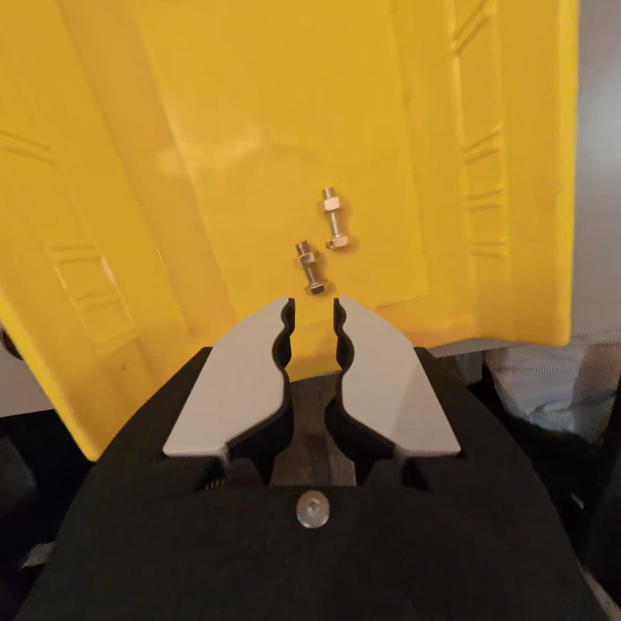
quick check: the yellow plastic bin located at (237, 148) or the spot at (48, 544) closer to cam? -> The yellow plastic bin located at (237, 148), I think.
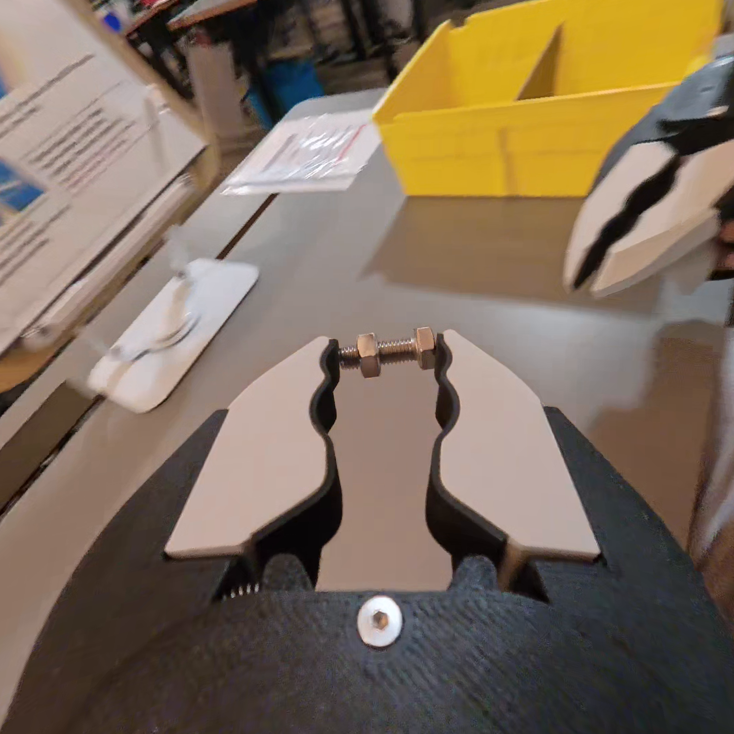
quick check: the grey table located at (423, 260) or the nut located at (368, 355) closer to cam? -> The nut, I think.
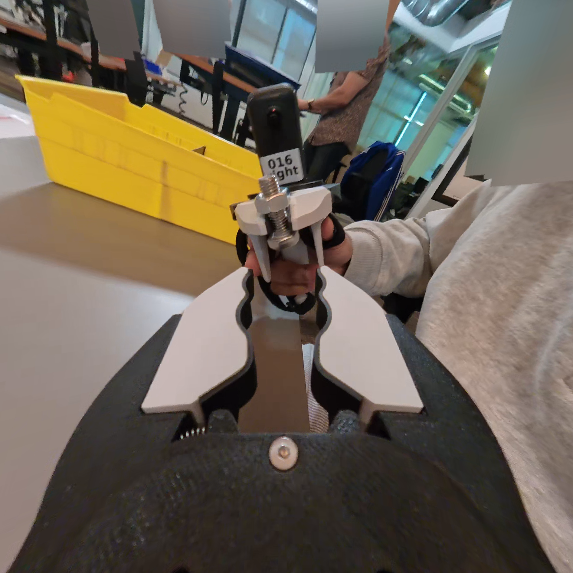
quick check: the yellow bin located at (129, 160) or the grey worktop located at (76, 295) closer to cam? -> The grey worktop, I think.
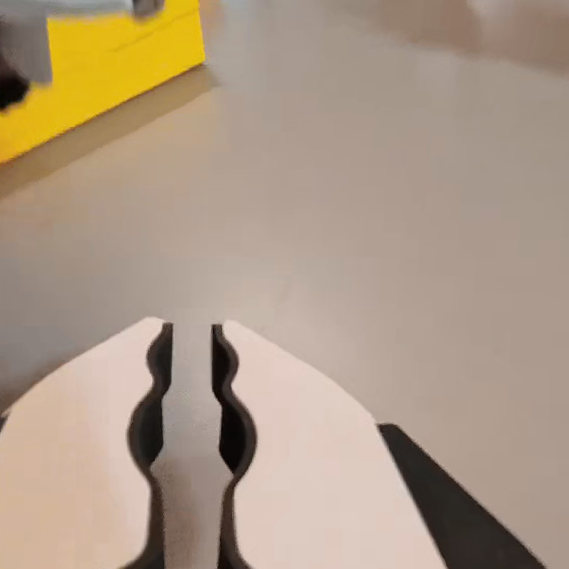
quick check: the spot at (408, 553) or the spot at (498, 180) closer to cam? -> The spot at (408, 553), I think.
